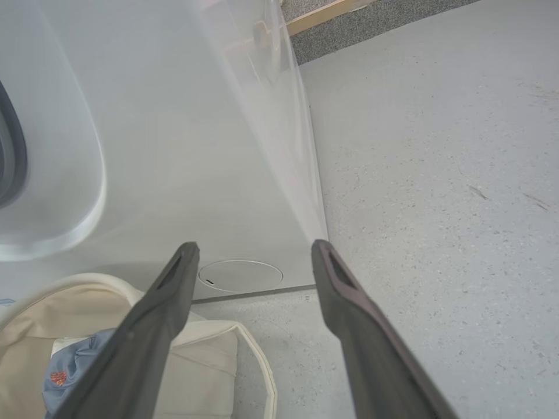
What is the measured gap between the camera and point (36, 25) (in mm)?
135

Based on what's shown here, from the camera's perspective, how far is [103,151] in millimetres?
196

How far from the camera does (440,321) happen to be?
1.148 ft

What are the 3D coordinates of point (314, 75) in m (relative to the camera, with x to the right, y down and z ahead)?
(0.085, -0.330, 0.716)

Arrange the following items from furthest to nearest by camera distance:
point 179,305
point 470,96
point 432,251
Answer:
point 470,96 > point 432,251 > point 179,305

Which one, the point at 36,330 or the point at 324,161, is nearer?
the point at 36,330

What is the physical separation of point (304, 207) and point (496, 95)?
0.448 meters

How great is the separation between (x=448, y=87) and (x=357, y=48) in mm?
271

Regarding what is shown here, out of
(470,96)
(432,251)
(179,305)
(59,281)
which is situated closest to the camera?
(179,305)

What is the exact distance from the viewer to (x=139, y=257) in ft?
1.084

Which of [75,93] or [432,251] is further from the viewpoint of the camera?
[432,251]

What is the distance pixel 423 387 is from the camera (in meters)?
0.062

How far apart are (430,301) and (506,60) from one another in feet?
1.576

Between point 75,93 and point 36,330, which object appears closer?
point 75,93

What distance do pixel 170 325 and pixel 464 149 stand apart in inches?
20.39

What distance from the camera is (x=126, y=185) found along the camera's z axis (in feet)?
0.744

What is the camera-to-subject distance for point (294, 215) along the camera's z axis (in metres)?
0.269

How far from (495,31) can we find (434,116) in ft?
0.874

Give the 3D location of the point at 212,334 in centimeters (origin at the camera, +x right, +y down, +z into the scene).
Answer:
(-6.2, 11.4, 25.7)

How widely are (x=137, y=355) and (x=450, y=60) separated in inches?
28.44

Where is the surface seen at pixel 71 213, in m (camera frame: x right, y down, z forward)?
(-0.223, 0.005, 0.286)

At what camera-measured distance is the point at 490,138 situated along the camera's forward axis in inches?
18.24

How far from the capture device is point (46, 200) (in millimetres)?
269
